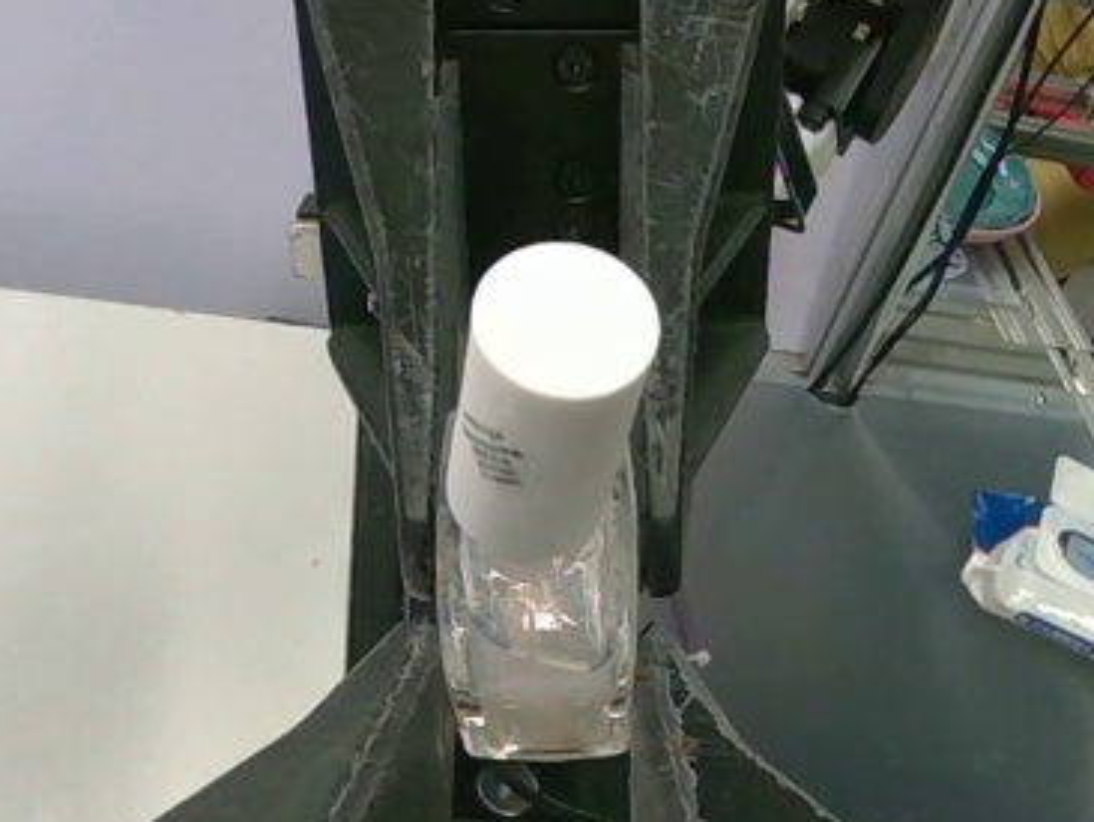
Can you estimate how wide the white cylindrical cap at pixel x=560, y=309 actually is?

1.5 centimeters.

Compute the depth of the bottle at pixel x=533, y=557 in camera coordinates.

12.5 centimeters.

